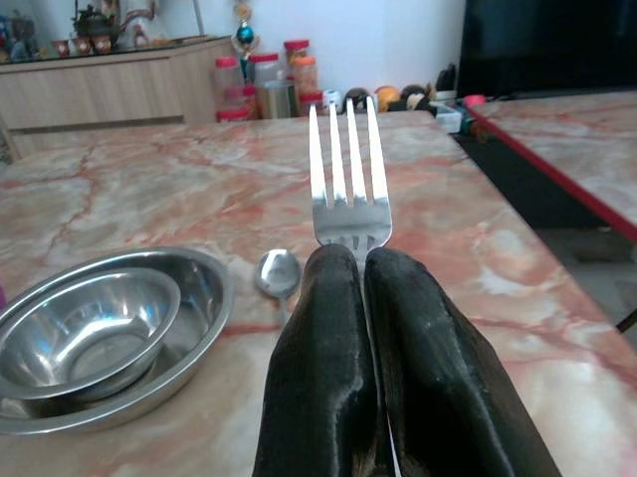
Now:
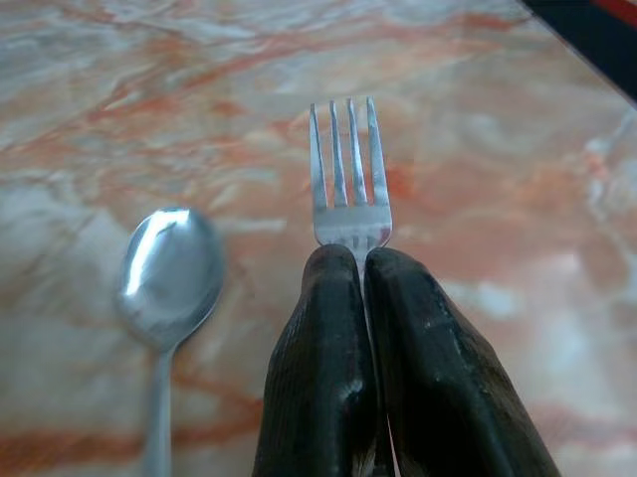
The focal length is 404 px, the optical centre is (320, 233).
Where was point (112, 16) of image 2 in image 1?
[211, 161]
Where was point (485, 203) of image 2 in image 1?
[421, 248]
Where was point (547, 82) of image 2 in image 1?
[467, 194]
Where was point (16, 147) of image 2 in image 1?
[181, 230]
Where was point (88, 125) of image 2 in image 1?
[216, 219]
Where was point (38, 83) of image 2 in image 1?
[180, 199]
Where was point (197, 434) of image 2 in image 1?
hidden
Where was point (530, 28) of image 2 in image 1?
[463, 164]
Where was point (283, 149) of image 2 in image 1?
hidden
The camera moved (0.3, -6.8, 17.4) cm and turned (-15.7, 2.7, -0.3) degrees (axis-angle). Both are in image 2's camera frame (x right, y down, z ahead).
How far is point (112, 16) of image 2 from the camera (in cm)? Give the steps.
Match in image 1: (211, 161)
Lens distortion: small
Without the rotation = (211, 161) rotated by (15.7, -2.7, 0.3) degrees = (179, 35)
Parallax in x = 179 - 112 = 67 px
Pixels from centre = 179 - 320 = -141 px
Depth = (focal length * move right - pixels from centre * move ahead) / parallax = (404 * 0.3 - (-141) * 17.4) / 67 = (121.2 - (-2453.4)) / 67 = 2574.6 / 67 = 38.4 cm
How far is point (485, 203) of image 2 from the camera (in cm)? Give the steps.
Match in image 1: (421, 248)
Lens distortion: small
Without the rotation = (421, 248) rotated by (15.7, -2.7, 0.3) degrees = (404, 136)
Parallax in x = 404 - 485 = -81 px
Pixels from centre = 404 - 320 = 84 px
Depth = (focal length * move right - pixels from centre * move ahead) / parallax = (404 * 0.3 - 84 * 17.4) / (-81) = (121.2 - 1461.6) / (-81) = -1340.4 / (-81) = 16.5 cm
